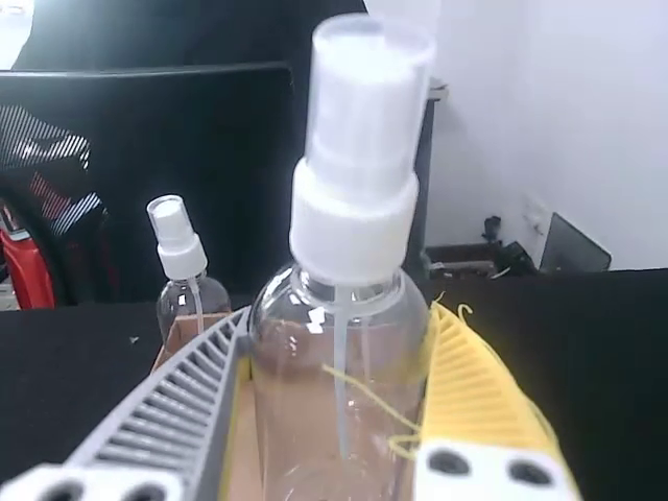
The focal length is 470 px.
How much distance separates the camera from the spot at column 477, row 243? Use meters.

approximately 1.842 meters

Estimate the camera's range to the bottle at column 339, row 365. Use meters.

approximately 0.103 meters

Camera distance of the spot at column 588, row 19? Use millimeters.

approximately 1211 millimeters

